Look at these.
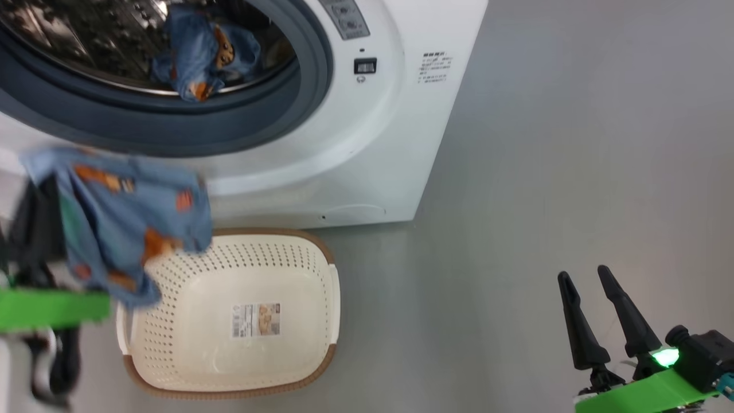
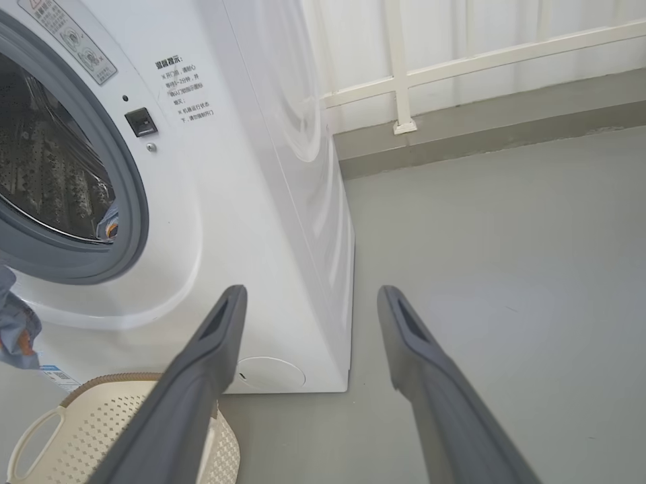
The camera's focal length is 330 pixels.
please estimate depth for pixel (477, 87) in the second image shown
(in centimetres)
96.9cm
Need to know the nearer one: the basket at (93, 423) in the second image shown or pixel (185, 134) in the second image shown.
pixel (185, 134) in the second image shown
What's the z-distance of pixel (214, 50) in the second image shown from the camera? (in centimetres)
21.6cm
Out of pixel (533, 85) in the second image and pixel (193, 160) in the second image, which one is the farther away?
pixel (533, 85) in the second image
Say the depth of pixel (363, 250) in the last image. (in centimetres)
72.2cm
